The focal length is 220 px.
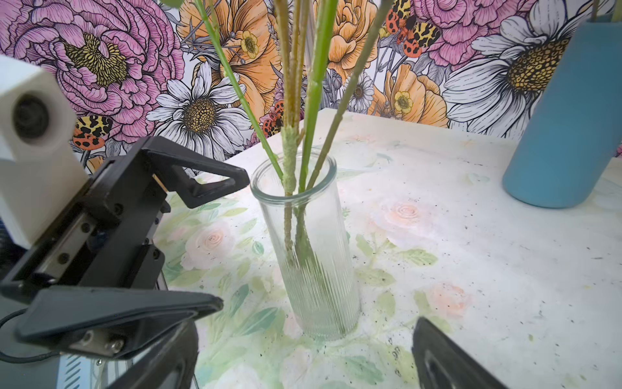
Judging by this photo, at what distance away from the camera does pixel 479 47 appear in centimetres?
46.4

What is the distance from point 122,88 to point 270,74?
0.420 metres

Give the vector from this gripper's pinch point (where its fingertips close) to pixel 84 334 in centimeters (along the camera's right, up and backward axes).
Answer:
(-10.9, -0.9, -1.3)

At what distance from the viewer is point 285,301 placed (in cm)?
31.0

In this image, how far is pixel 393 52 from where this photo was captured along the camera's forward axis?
0.601 m

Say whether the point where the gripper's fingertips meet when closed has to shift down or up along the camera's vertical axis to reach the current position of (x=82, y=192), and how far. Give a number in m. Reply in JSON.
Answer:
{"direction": "up", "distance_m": 0.059}

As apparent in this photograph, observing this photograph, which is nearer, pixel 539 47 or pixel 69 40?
pixel 539 47

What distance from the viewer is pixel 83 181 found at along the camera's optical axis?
0.484 ft

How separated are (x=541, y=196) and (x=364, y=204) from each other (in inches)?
10.09

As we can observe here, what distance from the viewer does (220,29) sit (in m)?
0.608

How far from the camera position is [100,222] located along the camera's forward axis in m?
0.147

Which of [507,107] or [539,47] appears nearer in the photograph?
[539,47]

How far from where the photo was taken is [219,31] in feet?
1.995

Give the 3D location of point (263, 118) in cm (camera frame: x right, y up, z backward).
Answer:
(-15.1, 29.6, -78.7)

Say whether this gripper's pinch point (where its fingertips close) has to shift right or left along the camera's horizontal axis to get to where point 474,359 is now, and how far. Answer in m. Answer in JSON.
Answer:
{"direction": "right", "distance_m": 0.176}

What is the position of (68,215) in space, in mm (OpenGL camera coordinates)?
(-146, -5, -134)

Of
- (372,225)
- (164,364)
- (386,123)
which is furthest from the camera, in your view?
(386,123)

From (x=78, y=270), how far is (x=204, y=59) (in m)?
0.653

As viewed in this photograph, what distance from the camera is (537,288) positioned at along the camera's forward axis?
0.257 meters

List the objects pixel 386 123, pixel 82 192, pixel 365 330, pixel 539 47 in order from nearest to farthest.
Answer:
pixel 82 192
pixel 365 330
pixel 539 47
pixel 386 123

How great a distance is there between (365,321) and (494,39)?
0.574m

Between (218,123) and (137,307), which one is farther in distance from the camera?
(218,123)

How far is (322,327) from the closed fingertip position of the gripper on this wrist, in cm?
16.8

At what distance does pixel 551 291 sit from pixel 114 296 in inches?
16.21

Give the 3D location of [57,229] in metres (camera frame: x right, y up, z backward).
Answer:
(-0.146, -0.012, -0.128)

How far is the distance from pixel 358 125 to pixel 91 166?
73.1cm

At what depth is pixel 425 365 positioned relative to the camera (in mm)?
82
